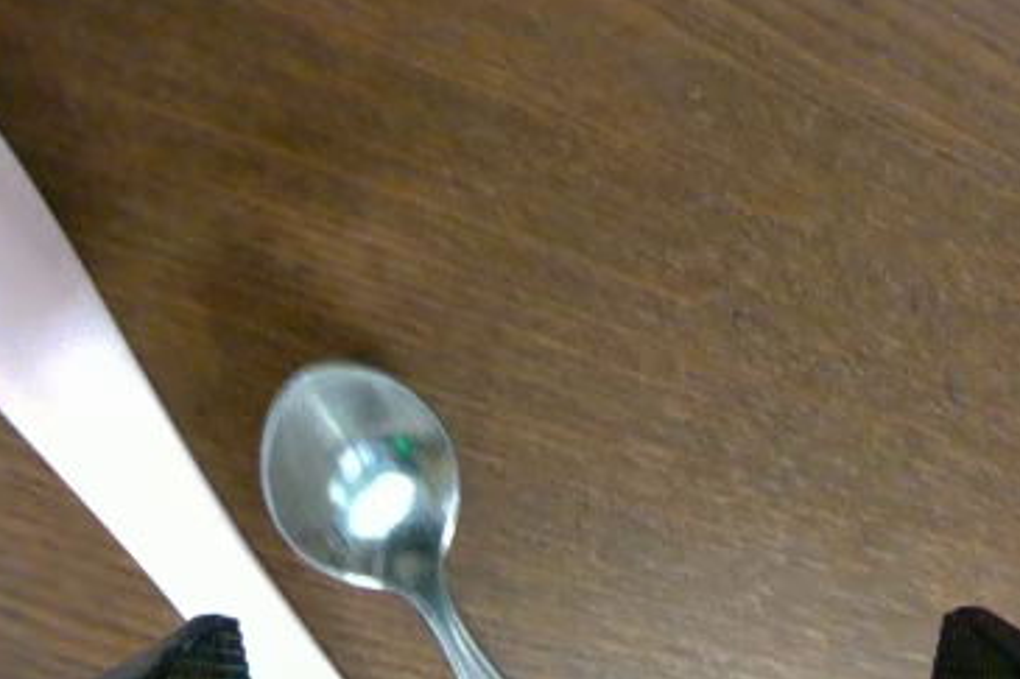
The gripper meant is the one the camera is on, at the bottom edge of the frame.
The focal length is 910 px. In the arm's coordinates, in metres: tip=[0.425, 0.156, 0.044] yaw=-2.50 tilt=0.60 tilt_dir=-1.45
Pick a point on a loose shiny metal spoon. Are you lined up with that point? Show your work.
Loose shiny metal spoon: at (364, 484)
Going straight down, the gripper lands at: (479, 564)
Gap right in the image ≈ -0.020 m
Gap up in the image ≈ 0.014 m
Image right, in the arm's axes = (cos(yaw), sin(yaw)) = (cos(-2.50), sin(-2.50)) = (-0.801, -0.598)
Image up, in the arm's axes = (-sin(yaw), cos(yaw)) = (0.598, -0.801)
Move = gap right × image right + gap up × image up = -0.020 × (-0.801, -0.598) + 0.014 × (0.598, -0.801) = (0.024, 0.001) m
Target = tip + move = (0.425, 0.156) + (0.024, 0.001) = (0.449, 0.157) m
Distance to move = √(0.024² + 0.001²) = 0.024 m
Lined up (within 0.02 m)? 0.024 ≥ 0.02, so no
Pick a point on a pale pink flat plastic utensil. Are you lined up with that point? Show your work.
Pale pink flat plastic utensil: at (9, 339)
Going straight down, the gripper lands at: (479, 564)
Gap right in the image ≈ -0.067 m
Gap up in the image ≈ 0.034 m
Image right, in the arm's axes = (cos(yaw), sin(yaw)) = (cos(-2.50), sin(-2.50)) = (-0.801, -0.598)
Image up, in the arm's axes = (-sin(yaw), cos(yaw)) = (0.598, -0.801)
Move = gap right × image right + gap up × image up = -0.067 × (-0.801, -0.598) + 0.034 × (0.598, -0.801) = (0.074, 0.013) m
Target = tip + move = (0.425, 0.156) + (0.074, 0.013) = (0.499, 0.169) m
Distance to move = √(0.074² + 0.013²) = 0.075 m
Lined up (within 0.02 m)? 0.075 ≥ 0.02, so no
